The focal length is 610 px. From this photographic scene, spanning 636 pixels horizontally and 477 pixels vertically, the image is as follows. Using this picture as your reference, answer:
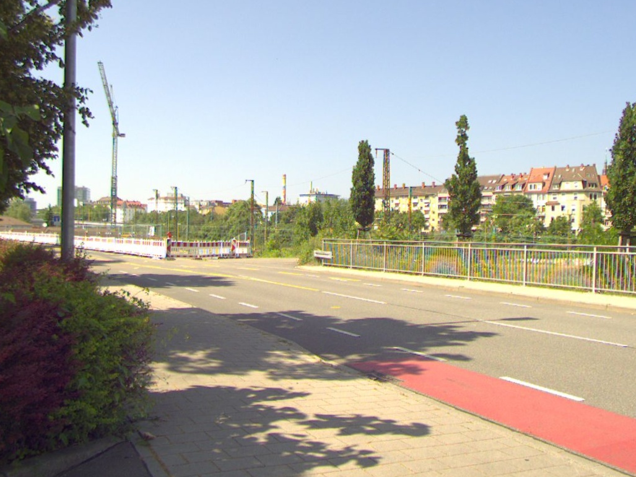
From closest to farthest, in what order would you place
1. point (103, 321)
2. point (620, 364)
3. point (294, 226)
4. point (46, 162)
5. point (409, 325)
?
point (103, 321)
point (620, 364)
point (46, 162)
point (409, 325)
point (294, 226)

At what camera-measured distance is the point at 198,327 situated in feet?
28.3

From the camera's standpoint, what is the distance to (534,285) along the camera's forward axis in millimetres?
17738

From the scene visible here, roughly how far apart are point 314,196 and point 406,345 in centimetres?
4557

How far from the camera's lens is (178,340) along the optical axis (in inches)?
296

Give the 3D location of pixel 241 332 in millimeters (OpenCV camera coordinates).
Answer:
(-1076, 1264, 8424)

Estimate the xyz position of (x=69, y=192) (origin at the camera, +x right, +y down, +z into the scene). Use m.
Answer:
(-3.33, -0.59, 7.98)

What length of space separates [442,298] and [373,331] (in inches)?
217

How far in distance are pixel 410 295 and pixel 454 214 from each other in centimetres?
1062

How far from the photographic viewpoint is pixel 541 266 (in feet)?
67.4

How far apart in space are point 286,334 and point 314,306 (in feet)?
13.4

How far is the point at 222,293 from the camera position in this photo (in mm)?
14640

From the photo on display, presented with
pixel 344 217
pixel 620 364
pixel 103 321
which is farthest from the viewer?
pixel 344 217

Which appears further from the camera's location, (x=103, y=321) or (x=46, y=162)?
(x=46, y=162)

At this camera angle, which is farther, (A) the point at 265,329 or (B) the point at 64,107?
(A) the point at 265,329

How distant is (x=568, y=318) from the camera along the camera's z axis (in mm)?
11682

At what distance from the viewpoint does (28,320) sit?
11.1ft

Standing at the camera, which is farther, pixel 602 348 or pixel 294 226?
pixel 294 226

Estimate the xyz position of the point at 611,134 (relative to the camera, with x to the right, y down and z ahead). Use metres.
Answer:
(8.71, -2.97, 18.75)

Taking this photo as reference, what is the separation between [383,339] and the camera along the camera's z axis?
897 cm

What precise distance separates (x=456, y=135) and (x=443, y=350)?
17606 millimetres

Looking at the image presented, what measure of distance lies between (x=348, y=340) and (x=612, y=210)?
13.5 m

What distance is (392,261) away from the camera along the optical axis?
85.4ft
